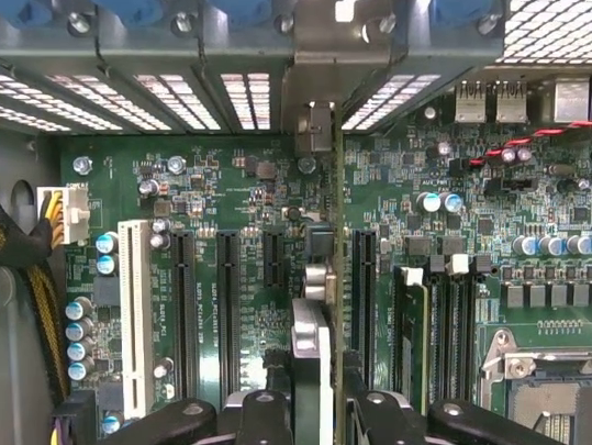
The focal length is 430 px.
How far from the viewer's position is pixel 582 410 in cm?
20.9

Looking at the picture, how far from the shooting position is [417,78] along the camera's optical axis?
0.106 metres

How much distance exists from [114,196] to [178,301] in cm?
5.6

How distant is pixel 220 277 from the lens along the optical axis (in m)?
0.195

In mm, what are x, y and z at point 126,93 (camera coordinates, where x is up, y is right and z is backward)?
(35, -46, -117)

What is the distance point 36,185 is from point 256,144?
0.320 ft

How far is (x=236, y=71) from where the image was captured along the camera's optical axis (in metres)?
0.099

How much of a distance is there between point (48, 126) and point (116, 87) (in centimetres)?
7.6

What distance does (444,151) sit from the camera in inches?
7.47

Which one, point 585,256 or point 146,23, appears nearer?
point 146,23

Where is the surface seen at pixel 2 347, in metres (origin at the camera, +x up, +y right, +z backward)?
(-0.048, -0.112, -0.161)

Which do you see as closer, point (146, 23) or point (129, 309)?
point (146, 23)

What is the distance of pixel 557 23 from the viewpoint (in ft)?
0.414

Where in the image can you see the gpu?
(314,349)

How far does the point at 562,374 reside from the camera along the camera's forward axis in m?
0.207

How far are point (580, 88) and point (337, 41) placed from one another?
13.7 cm

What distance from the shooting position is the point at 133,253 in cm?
18.4

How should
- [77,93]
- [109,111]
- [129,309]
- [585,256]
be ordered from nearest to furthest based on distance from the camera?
1. [77,93]
2. [109,111]
3. [129,309]
4. [585,256]
